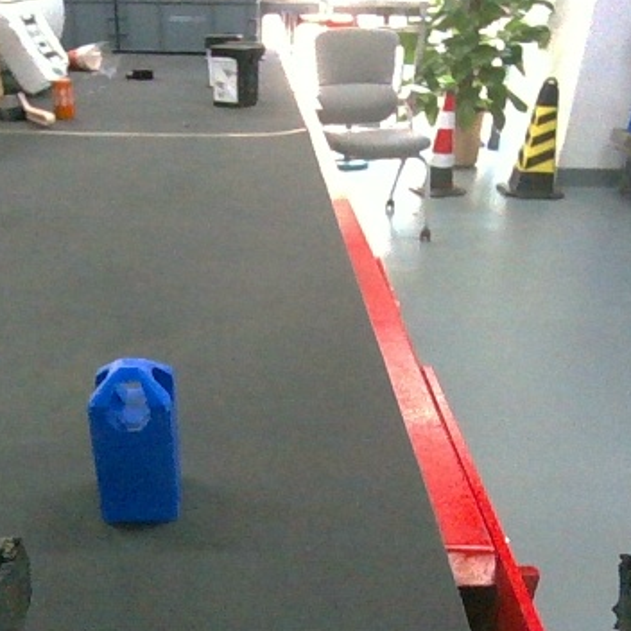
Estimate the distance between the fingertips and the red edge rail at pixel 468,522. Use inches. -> About 14.3 in straight-line.
